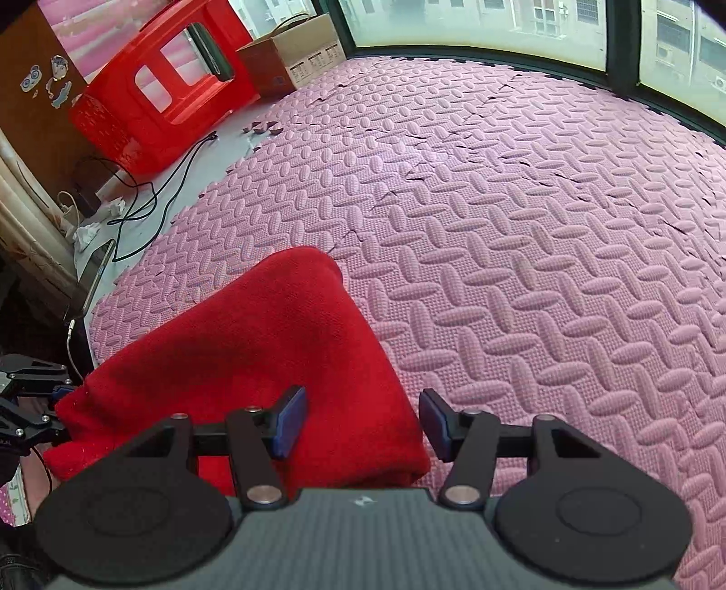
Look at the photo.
Measure the point at (x=542, y=437) to the point at (x=645, y=389), straight line.
1) 38 mm 2) 148 mm 3) 94 mm 4) 59 mm
2
Looking at this photo, would you say the point at (x=260, y=389) is nearer to the camera than the point at (x=467, y=79)?
1) No 2) Yes
2
depth of the point at (x=645, y=389)
1) 86 mm 2) 249 mm 3) 146 mm
3
What's the depth to the point at (x=236, y=573)?
1) 35 mm 2) 111 mm 3) 62 mm
1
How far does the point at (x=260, y=389) sit from the point at (x=411, y=41)?
1) 728 mm 2) 375 mm
1
Which is at a greater distance from the camera, the point at (x=283, y=208) or the point at (x=542, y=437)?
1) the point at (x=283, y=208) 2) the point at (x=542, y=437)
1
Straight-line distance, the point at (x=283, y=208) to the point at (x=236, y=573)?
1) 339 mm 2) 179 mm 3) 95 mm
1
For this image, determine the depth of the point at (x=411, y=41).
1) 528 mm 2) 873 mm 3) 1446 mm
1
